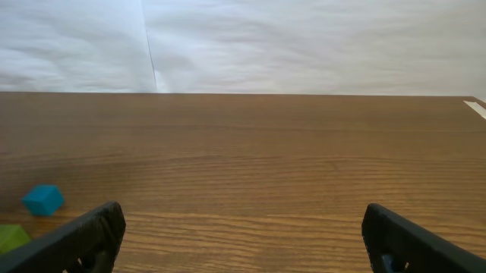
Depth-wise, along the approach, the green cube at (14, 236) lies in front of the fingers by 10.2 cm.
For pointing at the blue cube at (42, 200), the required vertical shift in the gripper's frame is down.
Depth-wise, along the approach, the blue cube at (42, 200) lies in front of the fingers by 15.0 cm.
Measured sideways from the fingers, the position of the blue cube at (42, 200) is 24.5 cm left.
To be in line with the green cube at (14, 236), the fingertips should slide 24.0 cm left.
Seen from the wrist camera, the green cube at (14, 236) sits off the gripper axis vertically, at 13.8 cm down.
